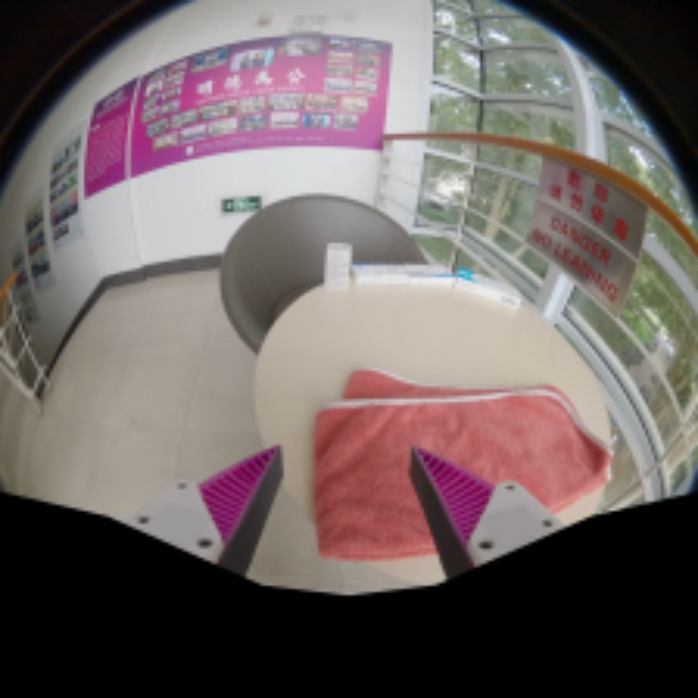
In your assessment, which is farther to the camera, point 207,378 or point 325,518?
point 207,378

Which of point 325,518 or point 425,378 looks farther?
point 425,378

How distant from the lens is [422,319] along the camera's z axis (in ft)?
1.43

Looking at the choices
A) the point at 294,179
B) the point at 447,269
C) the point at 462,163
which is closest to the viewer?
the point at 447,269

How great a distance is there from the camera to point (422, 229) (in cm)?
247.0

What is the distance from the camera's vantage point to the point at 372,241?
1072mm

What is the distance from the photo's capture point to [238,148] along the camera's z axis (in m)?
1.53

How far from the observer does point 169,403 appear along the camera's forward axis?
1093 mm

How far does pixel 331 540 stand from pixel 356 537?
1.9 cm

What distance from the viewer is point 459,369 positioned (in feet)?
1.16

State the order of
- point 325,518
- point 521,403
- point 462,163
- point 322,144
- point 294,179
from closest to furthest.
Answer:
point 325,518 → point 521,403 → point 322,144 → point 294,179 → point 462,163

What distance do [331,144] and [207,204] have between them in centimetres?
111.2

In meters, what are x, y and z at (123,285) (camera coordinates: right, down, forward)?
(-2.250, -0.625, 1.928)

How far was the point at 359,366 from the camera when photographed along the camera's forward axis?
34.3 centimetres

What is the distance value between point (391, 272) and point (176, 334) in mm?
1510

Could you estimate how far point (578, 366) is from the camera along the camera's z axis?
0.38m

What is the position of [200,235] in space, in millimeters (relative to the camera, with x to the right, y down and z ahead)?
(-1278, -971, 1949)

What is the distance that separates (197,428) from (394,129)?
7.995ft

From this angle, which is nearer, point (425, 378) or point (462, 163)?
point (425, 378)

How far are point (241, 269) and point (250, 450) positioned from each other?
27.21 inches

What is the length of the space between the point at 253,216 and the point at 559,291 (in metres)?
1.65

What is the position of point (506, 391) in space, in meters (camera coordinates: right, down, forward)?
(0.201, 0.055, 0.305)

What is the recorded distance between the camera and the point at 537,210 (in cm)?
58.2
